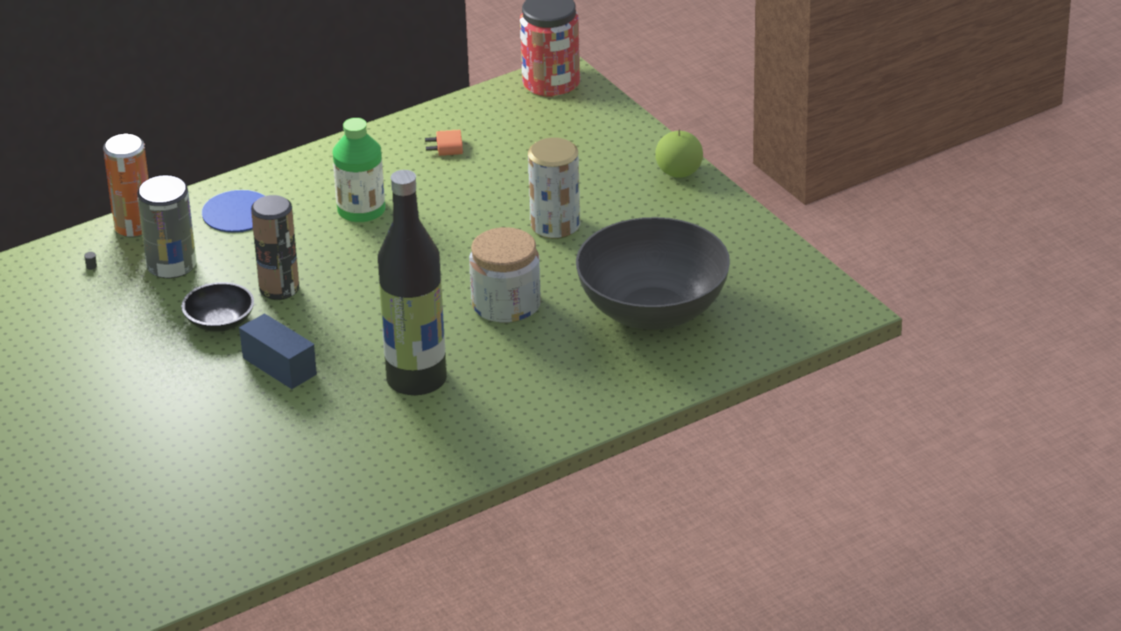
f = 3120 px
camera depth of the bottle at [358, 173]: 4.1 meters
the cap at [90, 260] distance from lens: 4.1 meters
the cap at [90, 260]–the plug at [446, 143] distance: 0.5 meters
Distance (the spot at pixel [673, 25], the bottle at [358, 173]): 2.1 meters
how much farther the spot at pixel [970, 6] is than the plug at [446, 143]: 1.3 meters
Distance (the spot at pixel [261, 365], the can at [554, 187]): 0.5 meters
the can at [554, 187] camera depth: 4.1 meters
